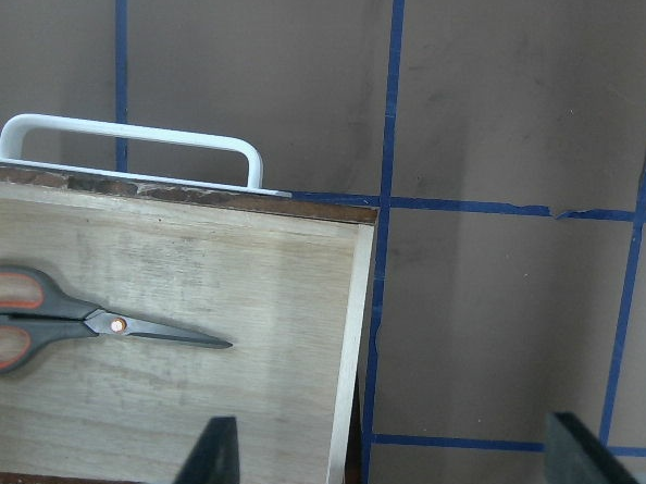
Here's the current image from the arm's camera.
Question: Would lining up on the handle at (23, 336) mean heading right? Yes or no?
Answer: No.

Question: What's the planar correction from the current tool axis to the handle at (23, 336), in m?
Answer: Go 0.246 meters left and 0.030 meters down.

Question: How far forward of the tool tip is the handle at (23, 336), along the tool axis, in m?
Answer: 0.192 meters more.

